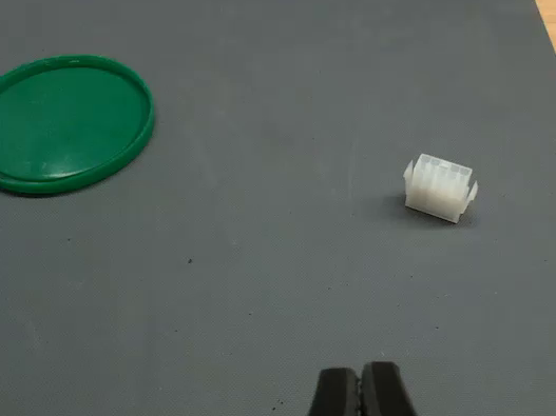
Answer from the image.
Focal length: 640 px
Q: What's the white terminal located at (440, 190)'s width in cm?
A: 3.1 centimeters
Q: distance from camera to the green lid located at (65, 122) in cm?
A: 30.7 centimeters
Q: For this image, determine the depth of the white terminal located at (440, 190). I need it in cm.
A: 27.0 centimeters
